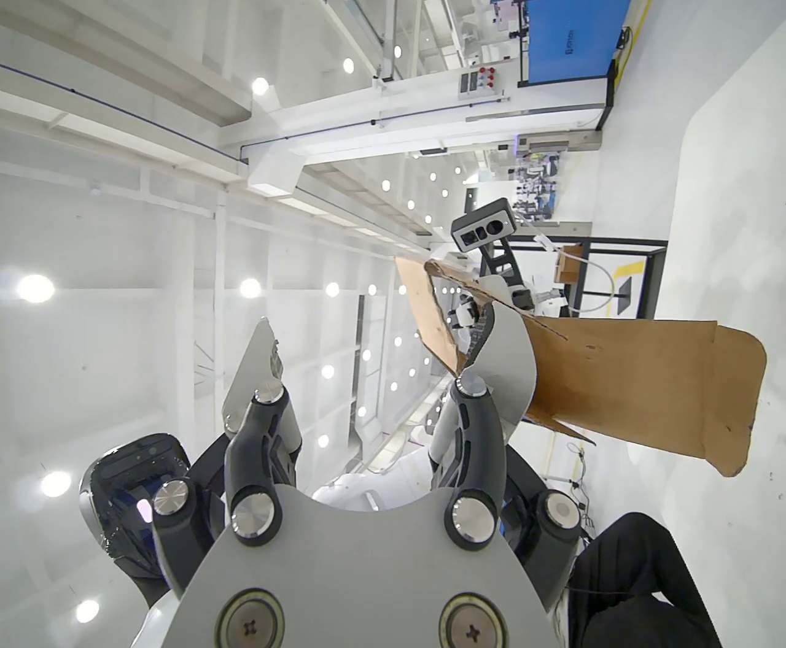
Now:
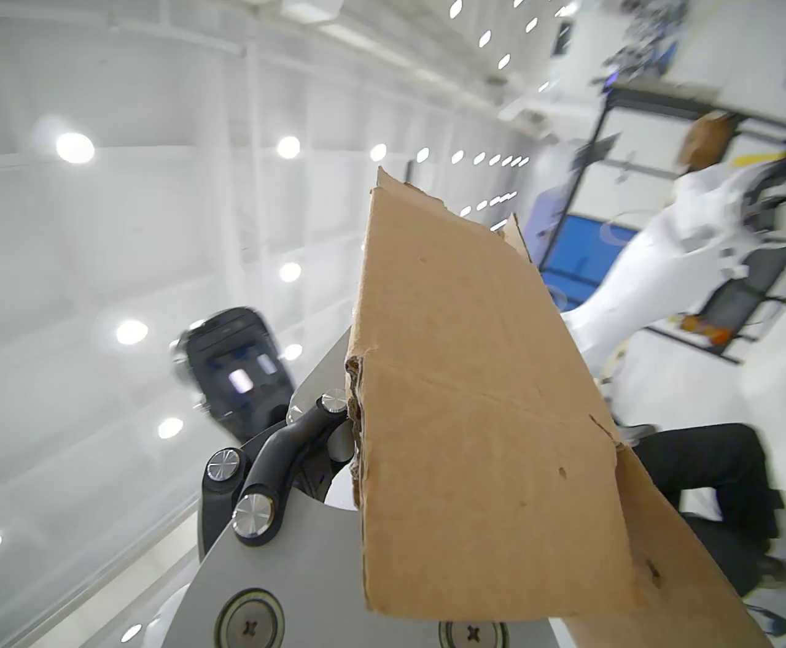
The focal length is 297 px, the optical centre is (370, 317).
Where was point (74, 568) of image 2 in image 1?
out of view
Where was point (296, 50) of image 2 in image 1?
[261, 214]
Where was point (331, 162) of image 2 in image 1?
[289, 299]
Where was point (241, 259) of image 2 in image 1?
[189, 396]
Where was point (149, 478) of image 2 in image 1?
out of view
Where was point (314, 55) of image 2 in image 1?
[276, 218]
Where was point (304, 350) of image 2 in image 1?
hidden
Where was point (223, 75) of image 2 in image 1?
[194, 233]
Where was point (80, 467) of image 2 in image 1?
out of view
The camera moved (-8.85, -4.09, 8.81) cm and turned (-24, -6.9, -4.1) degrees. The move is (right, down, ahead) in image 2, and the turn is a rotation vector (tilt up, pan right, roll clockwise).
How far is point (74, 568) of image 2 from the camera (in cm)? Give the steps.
Match in image 1: out of view, so can't triangulate
Depth by eye ≈ 364.4 cm
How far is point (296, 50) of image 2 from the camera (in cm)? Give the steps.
Match in image 1: (261, 214)
Lens distortion: too large to triangulate
Depth by eye ≈ 330.7 cm
